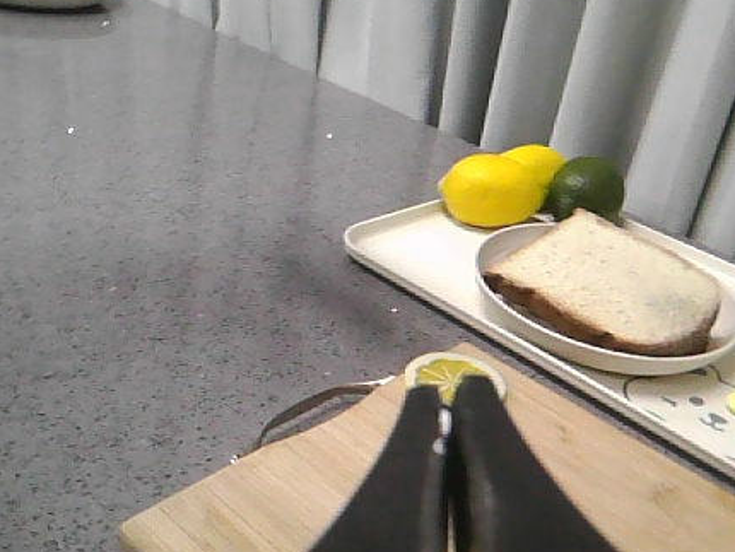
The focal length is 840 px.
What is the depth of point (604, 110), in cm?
85.9
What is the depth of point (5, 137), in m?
0.747
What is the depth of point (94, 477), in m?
0.396
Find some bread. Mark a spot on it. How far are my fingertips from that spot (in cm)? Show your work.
Where the fingertips would meet: at (464, 445), depth ≈ 11.7 cm
Bread: at (609, 289), depth ≈ 56.3 cm
Ahead = object depth − fingertip depth = 56.3 − 11.7 = 44.6 cm
Right of the fingertips ≈ 10.9 cm
Down from the fingertips ≈ 1.8 cm
Total distance = √(ahead² + right² + down²) = √(44.6² + 10.9² + 1.8²) = 45.9 cm
